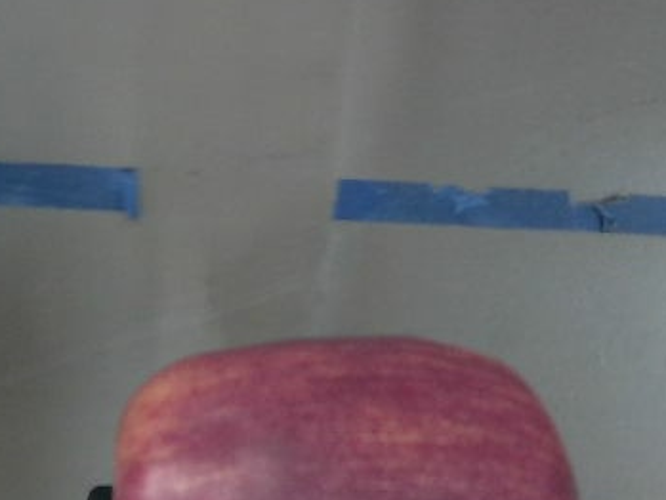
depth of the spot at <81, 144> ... 19 centimetres
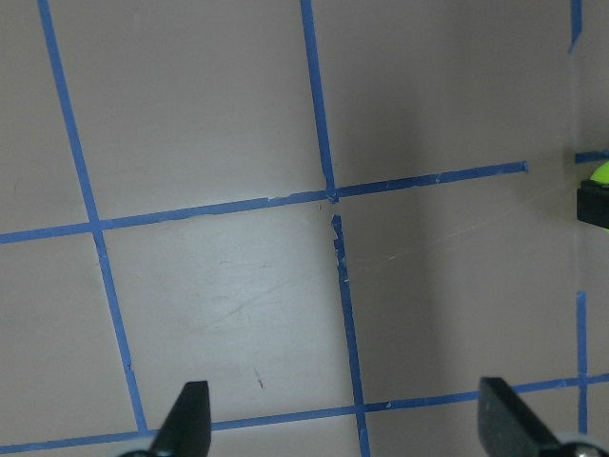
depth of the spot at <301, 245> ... 45 centimetres
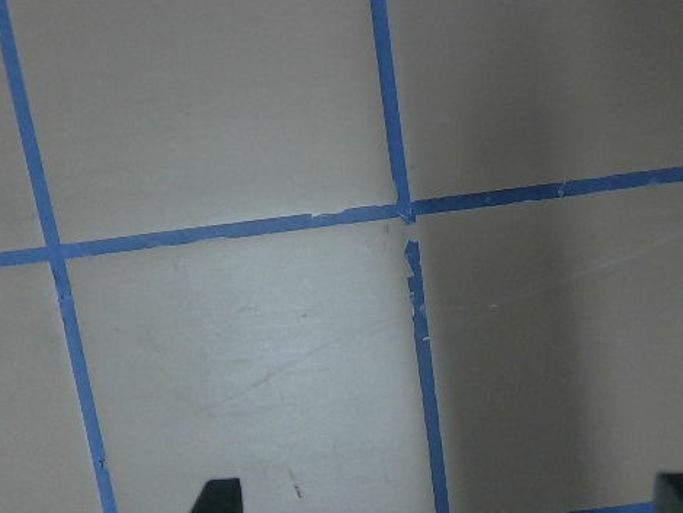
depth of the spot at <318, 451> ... 49 centimetres
